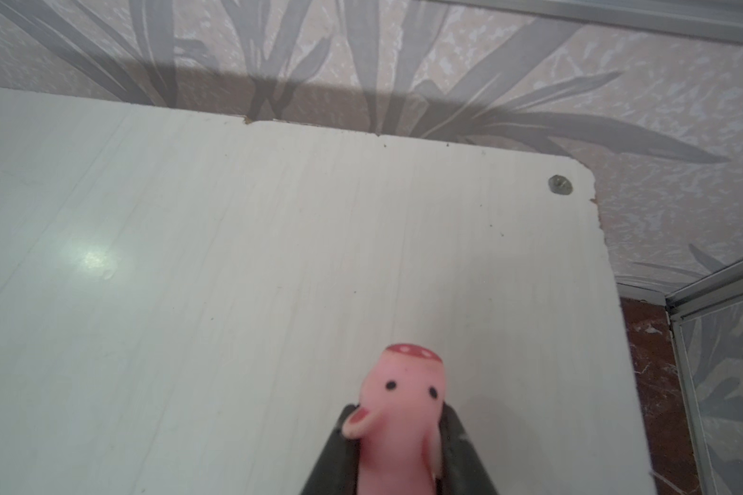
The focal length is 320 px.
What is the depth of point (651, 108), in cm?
29.6
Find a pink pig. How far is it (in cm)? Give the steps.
Location: (394, 420)
Opposite edges: (341, 429), (439, 433)
Span in pixels = sqrt((439 - 341)^2 + (433 - 429)^2) = 98 px
True span: about 2.5 cm
Distance from the camera = focal length * true span / span in pixels = 320 * 2.5 / 98 = 8.2 cm
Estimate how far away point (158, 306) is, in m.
0.14
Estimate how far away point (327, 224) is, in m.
0.16
